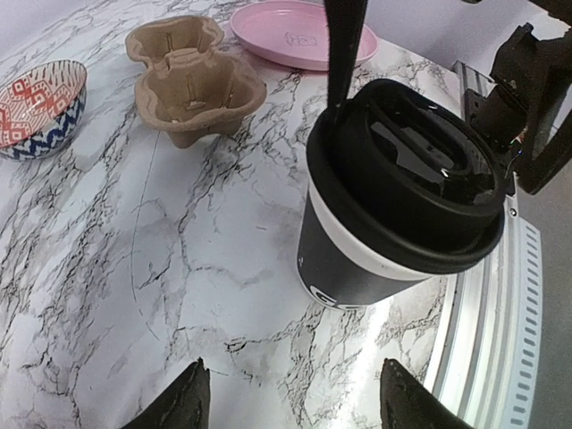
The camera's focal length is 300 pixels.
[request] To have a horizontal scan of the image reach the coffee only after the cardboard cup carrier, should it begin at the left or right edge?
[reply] left
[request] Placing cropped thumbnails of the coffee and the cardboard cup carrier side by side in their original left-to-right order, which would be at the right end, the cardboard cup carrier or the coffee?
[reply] the coffee
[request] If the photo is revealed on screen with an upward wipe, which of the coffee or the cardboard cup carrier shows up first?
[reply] the coffee
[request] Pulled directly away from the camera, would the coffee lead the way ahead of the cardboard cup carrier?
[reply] no
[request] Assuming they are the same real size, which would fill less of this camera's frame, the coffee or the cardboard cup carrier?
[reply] the cardboard cup carrier
